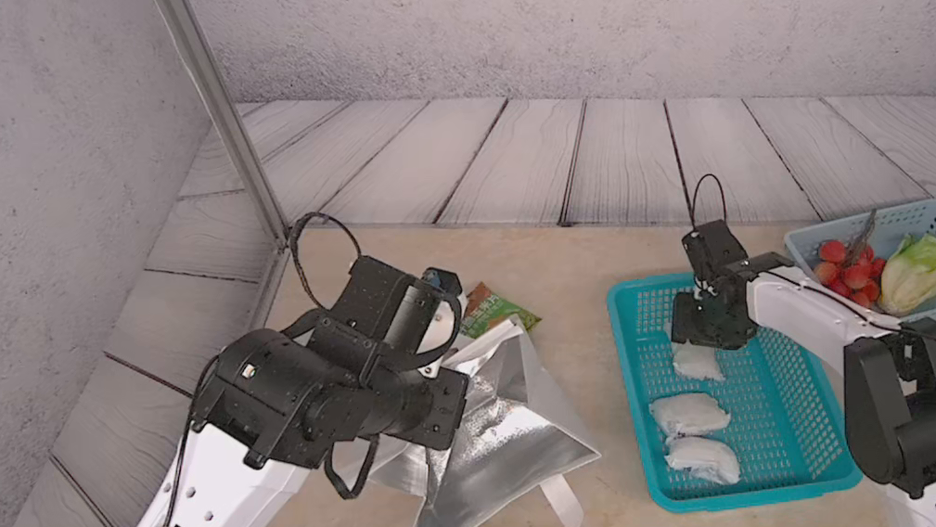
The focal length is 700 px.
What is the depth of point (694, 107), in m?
1.093
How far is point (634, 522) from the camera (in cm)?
89.7
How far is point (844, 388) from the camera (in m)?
0.620
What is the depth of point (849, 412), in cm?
61.7
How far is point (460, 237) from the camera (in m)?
1.241
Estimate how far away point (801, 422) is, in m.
0.944
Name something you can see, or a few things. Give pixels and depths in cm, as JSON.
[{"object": "green lettuce head", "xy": [921, 267], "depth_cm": 108.6}]
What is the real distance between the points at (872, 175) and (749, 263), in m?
0.531
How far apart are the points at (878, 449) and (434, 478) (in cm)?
56.8
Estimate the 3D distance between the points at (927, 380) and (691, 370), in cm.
39.5
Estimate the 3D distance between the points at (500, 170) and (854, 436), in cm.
74.8
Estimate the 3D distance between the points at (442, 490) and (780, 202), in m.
0.749
